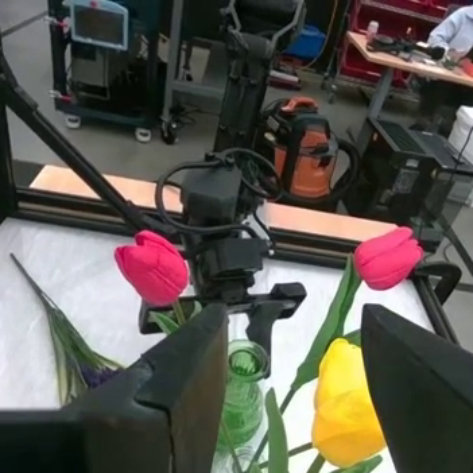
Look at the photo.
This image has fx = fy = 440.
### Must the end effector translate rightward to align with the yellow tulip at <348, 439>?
Yes

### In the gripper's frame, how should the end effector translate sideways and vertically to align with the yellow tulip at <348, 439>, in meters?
0.030 m to the right and 0.092 m down

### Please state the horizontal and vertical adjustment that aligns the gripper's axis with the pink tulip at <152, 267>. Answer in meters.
0.069 m to the left and 0.043 m down

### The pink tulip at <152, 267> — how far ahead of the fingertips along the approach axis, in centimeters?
Approximately 13.0 cm

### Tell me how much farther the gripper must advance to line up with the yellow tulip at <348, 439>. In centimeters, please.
Approximately 5.3 cm

